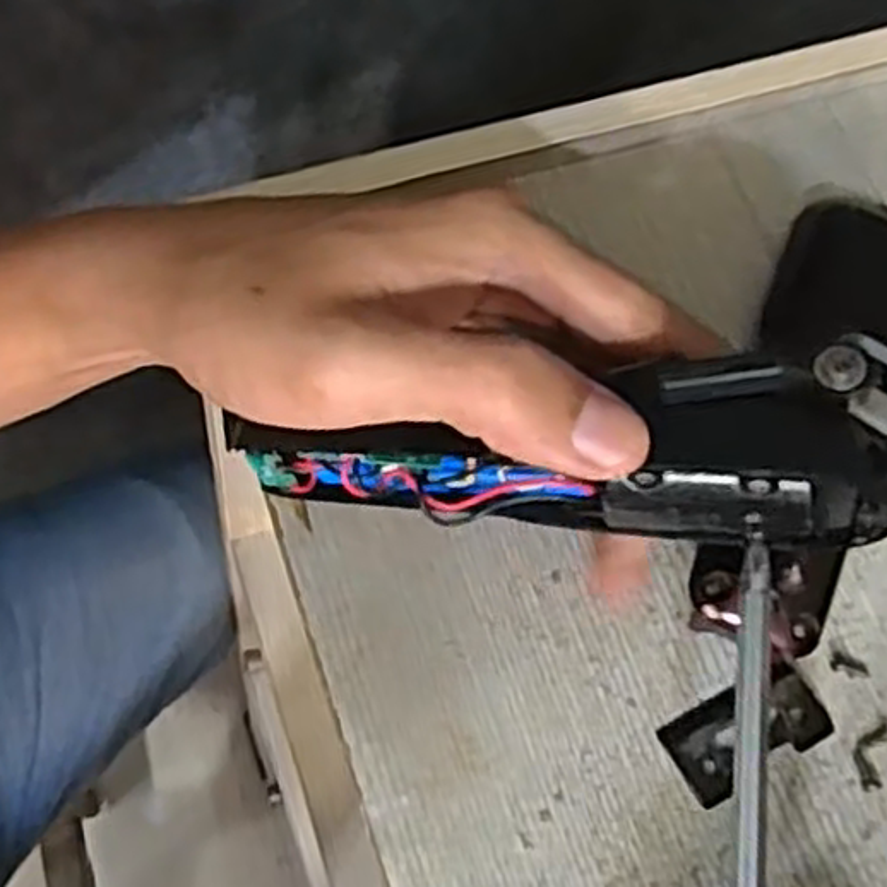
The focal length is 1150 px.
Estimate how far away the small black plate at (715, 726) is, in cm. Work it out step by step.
Edges: (679, 772), (813, 690)
Actual size ≈ 4.0 cm
Size in the image = sqrt((813 - 679)^2 + (772 - 690)^2) = 157 px
Distance = focal length * actual size / size in the image = 1150 * 4.0 / 157 = 29.3 cm
